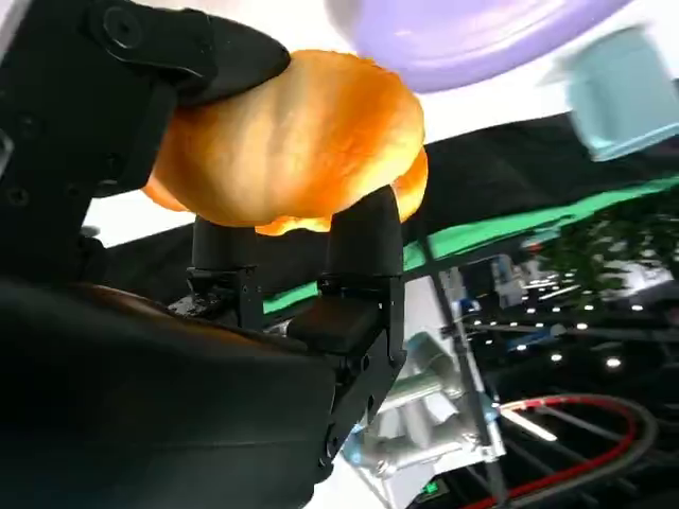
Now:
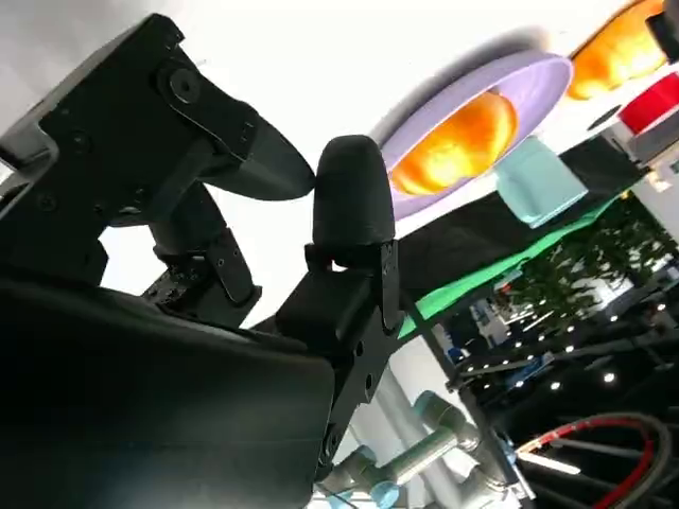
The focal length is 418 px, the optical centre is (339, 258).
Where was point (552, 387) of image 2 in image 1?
[552, 358]
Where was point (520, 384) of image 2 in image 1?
[522, 348]
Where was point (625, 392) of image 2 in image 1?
[624, 380]
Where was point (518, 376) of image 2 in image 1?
[522, 340]
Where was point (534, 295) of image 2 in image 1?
[562, 264]
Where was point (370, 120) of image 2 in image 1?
out of view
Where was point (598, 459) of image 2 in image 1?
[578, 433]
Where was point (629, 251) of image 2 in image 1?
[677, 243]
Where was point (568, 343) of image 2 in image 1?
[582, 320]
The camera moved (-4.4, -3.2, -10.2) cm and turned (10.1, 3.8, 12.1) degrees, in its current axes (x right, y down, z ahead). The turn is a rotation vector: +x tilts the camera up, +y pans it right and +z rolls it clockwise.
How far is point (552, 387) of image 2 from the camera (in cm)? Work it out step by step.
Same point in image 1: (552, 358)
Lens distortion: small
With the camera's turn undone = (552, 358) rotated by (-10.1, -3.8, -12.1) degrees = (552, 389)
Shift in y = 389 - 387 = 2 px, too small to triangulate
Estimated depth ~ 467.0 cm
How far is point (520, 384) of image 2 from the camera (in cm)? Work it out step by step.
Same point in image 1: (522, 348)
Lens distortion: small
With the camera's turn undone = (522, 348) rotated by (-10.1, -3.8, -12.1) degrees = (520, 385)
Shift in y = 385 - 384 = 1 px, too small to triangulate
Estimated depth ~ 483.3 cm
